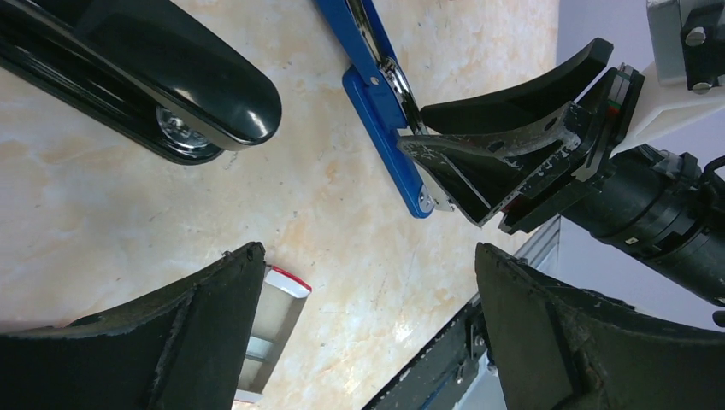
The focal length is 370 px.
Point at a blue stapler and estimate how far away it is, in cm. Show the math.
Pixel: (376, 85)
Edges: (359, 116), (411, 93)
Size in pixels = sqrt((411 - 359)^2 + (116 - 93)^2) = 57 px
Real size: about 3.8 cm
Distance from the camera = focal length * real size / size in pixels = 370 * 3.8 / 57 = 24.7 cm
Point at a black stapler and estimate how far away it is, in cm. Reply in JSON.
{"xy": [124, 57], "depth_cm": 10.2}
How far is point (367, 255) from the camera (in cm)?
28.9
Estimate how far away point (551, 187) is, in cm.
19.5
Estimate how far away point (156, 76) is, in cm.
10.7
